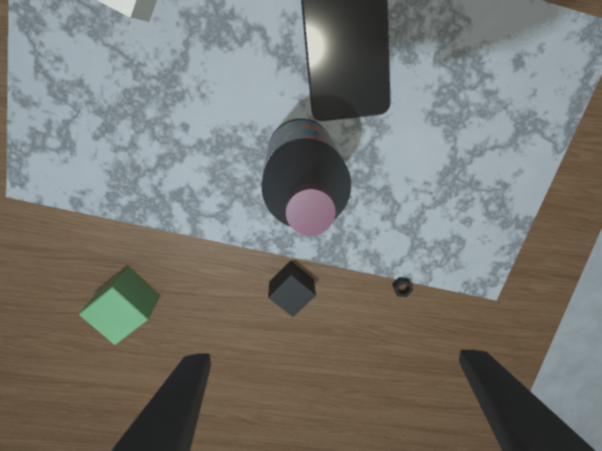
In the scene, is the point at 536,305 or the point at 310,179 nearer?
the point at 310,179

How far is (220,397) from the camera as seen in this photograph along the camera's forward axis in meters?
0.544

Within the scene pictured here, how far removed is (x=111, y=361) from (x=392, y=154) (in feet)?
1.309

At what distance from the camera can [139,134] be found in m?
0.424

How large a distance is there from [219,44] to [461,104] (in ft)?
0.769

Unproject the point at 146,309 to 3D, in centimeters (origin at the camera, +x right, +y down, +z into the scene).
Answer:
(-15.9, 8.7, 45.2)

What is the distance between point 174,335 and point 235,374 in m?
0.088

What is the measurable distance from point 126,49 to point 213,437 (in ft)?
1.532

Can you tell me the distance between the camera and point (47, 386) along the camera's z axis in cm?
52.9

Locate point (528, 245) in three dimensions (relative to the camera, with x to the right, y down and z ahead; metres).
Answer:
(0.249, 0.022, 0.482)

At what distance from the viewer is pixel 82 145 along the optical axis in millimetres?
425

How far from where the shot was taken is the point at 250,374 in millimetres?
532

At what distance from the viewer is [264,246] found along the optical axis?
471 millimetres

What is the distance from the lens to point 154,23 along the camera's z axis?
15.32 inches

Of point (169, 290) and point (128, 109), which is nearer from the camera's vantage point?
point (128, 109)

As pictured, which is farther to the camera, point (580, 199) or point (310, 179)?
point (580, 199)

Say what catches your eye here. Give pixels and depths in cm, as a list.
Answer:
- cube [292, 288]: 45.2 cm
- nut [403, 291]: 49.2 cm
- bottle [306, 176]: 28.4 cm
- block [120, 305]: 43.7 cm
- phone [347, 57]: 39.7 cm

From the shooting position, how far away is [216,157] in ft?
1.424
